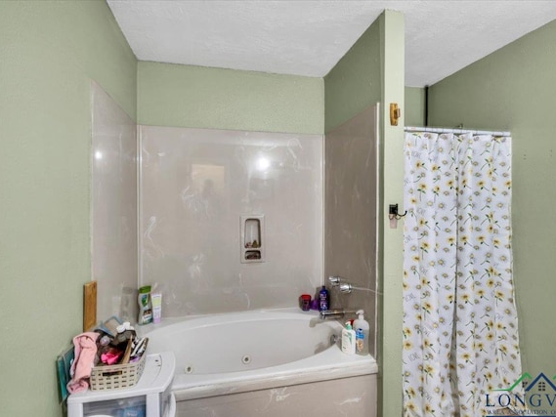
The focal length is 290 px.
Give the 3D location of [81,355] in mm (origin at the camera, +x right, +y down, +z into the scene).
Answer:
(-693, 522, 1047)

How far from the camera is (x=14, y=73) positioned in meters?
0.79

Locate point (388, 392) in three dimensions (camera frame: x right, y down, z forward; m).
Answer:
(0.57, 0.94, 1.46)

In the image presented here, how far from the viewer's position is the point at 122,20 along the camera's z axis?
1.57 meters

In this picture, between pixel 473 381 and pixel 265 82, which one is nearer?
pixel 473 381

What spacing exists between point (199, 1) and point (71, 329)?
5.01 feet

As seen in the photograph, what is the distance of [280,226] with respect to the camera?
2.24 metres

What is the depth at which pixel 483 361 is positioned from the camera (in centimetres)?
174

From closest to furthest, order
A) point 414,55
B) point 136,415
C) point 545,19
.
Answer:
point 136,415 → point 545,19 → point 414,55

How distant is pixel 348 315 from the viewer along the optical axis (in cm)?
183

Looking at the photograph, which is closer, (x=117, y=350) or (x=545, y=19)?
(x=117, y=350)

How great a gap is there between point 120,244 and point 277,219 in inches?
41.7

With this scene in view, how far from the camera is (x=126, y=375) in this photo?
105cm

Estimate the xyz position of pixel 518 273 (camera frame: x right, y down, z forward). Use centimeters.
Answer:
(147, 40, 173)

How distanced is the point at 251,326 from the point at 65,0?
6.47 ft

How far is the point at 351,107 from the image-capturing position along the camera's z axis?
1.82 meters

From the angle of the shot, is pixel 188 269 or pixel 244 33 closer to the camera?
pixel 244 33

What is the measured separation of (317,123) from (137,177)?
1374 millimetres

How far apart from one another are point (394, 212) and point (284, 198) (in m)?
0.95

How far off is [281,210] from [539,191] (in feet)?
5.22

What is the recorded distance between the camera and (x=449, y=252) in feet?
5.53

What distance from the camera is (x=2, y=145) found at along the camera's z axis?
0.75 meters

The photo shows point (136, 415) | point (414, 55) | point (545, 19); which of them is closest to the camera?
point (136, 415)
